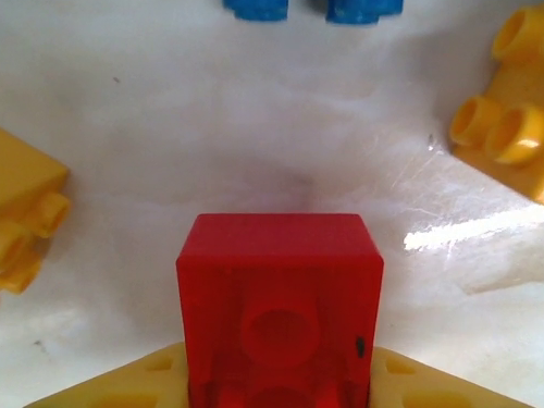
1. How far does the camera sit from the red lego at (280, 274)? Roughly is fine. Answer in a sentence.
In camera coordinates, the red lego at (280, 274) has a depth of 7 centimeters.
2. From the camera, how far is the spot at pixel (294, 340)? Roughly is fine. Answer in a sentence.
The camera is separated from the spot at pixel (294, 340) by 7 centimeters.
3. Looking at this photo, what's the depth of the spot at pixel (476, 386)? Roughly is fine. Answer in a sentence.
The spot at pixel (476, 386) has a depth from the camera of 7 centimeters.
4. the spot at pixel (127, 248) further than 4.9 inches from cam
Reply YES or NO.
NO
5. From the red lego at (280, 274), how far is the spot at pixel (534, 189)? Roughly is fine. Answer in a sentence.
The vector from the red lego at (280, 274) to the spot at pixel (534, 189) has a length of 4 centimeters.
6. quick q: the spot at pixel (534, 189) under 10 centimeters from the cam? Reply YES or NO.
YES
